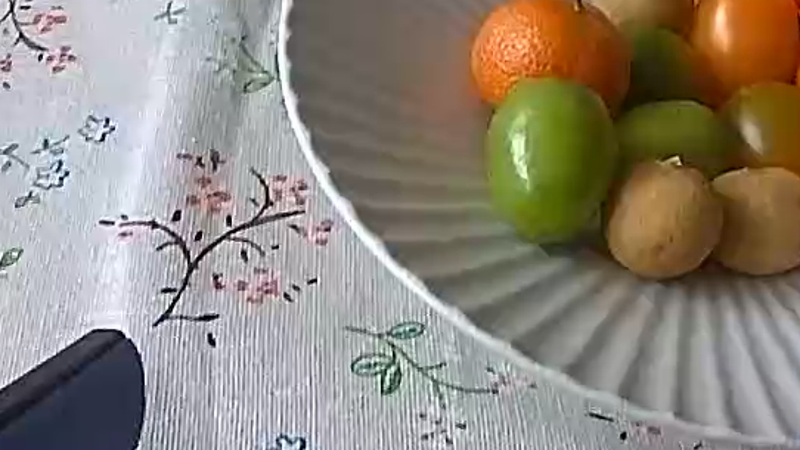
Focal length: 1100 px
**Is the green fruit at column 555, row 135 over 0.063 metres across? Return a boolean.**
False

**Give the horizontal direction the green fruit at column 555, row 135 has to move in to be centred in the image.**
left

